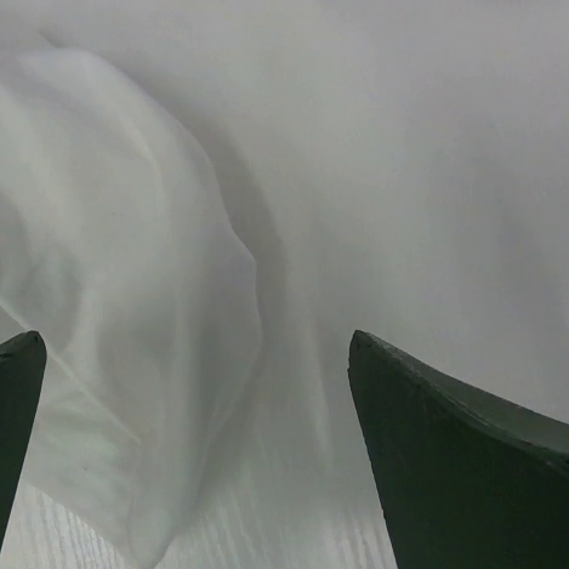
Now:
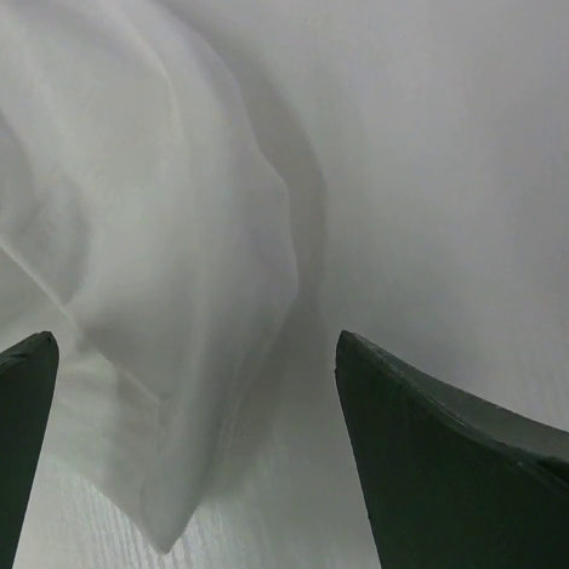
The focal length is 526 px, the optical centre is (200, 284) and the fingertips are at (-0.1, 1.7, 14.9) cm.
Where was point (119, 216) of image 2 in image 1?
[107, 277]
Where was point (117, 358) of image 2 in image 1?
[103, 401]
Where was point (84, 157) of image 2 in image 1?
[76, 225]
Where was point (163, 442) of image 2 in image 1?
[143, 476]
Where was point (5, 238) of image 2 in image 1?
[7, 300]
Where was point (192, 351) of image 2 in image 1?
[170, 392]
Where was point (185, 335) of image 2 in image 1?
[164, 380]
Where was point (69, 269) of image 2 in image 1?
[62, 324]
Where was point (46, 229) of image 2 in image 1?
[41, 290]
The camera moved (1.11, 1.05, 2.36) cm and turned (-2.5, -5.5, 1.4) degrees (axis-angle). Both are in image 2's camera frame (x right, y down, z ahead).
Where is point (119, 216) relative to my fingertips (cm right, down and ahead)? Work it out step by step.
In image 1: (107, 277)
Lens distortion: small
With the camera's turn undone = (107, 277) rotated by (2.5, 5.5, -1.4) degrees = (158, 256)
Shift in y = 256 - 216 = 40 px
Pixels from centre = 256 - 284 = -28 px
Depth = (focal length * move down - pixels from centre * move ahead) / shift = (526 * 1.05 - (-28) * 2.36) / 40 = (552.3 - (-66.08)) / 40 = 618.38 / 40 = 15.5 cm
Right of the camera = (x - centre x) * depth / focal length = (119 - 200) * 15.5 / 526 = -2.4 cm
Down from the camera = (y - centre y) * depth / focal length = (216 - 284) * 15.5 / 526 = -2.0 cm
Offset = (right, down, depth) - fingertips = (-2.4, -2.0, 15.5) - (-0.1, 1.7, 14.9) = (-2.3, -3.7, 0.6) cm
Would the fingertips close on that exact spot? no
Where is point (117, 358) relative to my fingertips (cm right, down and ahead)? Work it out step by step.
In image 1: (103, 401)
Lens distortion: small
With the camera's turn undone = (103, 401) rotated by (2.5, 5.5, -1.4) degrees = (158, 377)
Shift in x = 158 - 117 = 41 px
Pixels from centre = 158 - 200 = -42 px
Depth = (focal length * move right - pixels from centre * move ahead) / shift = (526 * 1.11 - (-42) * 2.36) / 41 = (583.86 - (-99.12)) / 41 = 682.98 / 41 = 16.7 cm
Right of the camera = (x - centre x) * depth / focal length = (117 - 200) * 16.7 / 526 = -2.6 cm
Down from the camera = (y - centre y) * depth / focal length = (358 - 284) * 16.7 / 526 = 2.3 cm
Offset = (right, down, depth) - fingertips = (-2.6, 2.3, 16.7) - (-0.1, 1.7, 14.9) = (-2.5, 0.6, 1.8) cm
Would the fingertips close on that exact spot? maybe
